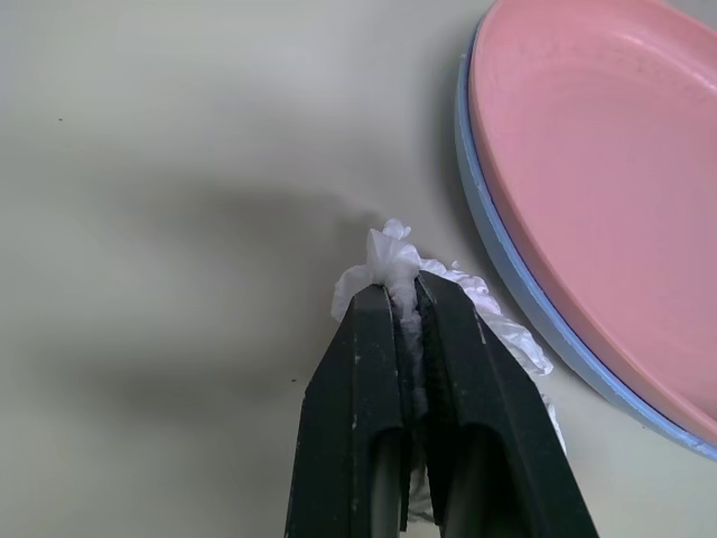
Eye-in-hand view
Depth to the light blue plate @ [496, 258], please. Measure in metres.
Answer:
around 0.124 metres
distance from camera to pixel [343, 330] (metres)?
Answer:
around 0.073 metres
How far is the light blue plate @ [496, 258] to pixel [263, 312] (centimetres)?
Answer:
around 6.5 centimetres
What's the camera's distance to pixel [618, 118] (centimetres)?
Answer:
around 19.7 centimetres
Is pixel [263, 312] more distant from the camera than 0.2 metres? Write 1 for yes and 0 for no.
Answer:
0
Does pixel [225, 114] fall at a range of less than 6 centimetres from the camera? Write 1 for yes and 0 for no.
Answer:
0
